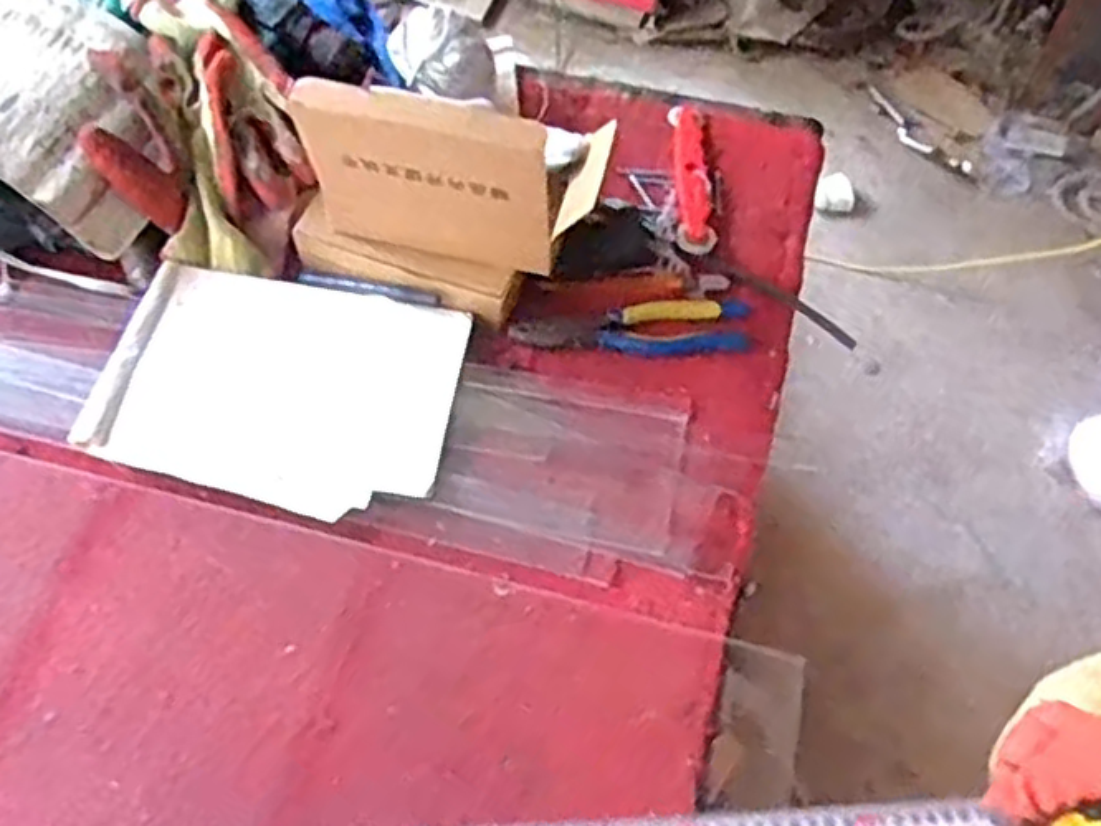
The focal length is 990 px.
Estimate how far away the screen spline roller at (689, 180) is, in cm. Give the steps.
Opposite edges: (685, 106), (698, 255)
Actual span parallel to the image plane: about 13.5 cm
Span in pixels = sqrt((698 - 685)^2 + (255 - 106)^2) = 150 px
Distance = focal length * actual span / span in pixels = 990 * 13.5 / 150 = 89.1 cm
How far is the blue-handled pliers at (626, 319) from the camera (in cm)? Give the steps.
Opposite edges: (507, 331), (745, 317)
Actual span parallel to the image plane: about 19.5 cm
Span in pixels = sqrt((745 - 507)^2 + (331 - 317)^2) = 238 px
Distance = focal length * actual span / span in pixels = 990 * 19.5 / 238 = 81.1 cm
